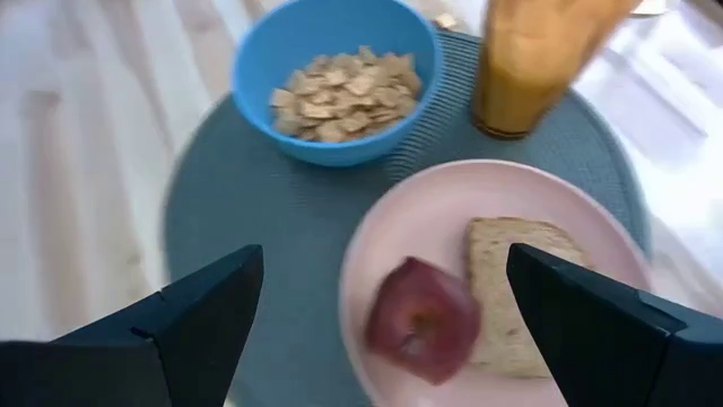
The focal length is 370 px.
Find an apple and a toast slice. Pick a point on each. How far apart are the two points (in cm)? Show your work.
Apple: pixel (423, 322), depth ≈ 18.0 cm
Toast slice: pixel (505, 349), depth ≈ 22.3 cm
Gap in the image plane ≈ 6.5 cm
Depth gap = 22.3 − 18.0 = 4.3 cm
Straight-line distance = √(gap in the image plane² + depth gap²) = √(6.5² + 4.3²) = 7.8 cm
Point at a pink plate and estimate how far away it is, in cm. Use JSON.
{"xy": [412, 225], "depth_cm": 27.1}
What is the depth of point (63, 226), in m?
0.299
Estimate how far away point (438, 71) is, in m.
0.250
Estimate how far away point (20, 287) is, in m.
0.280
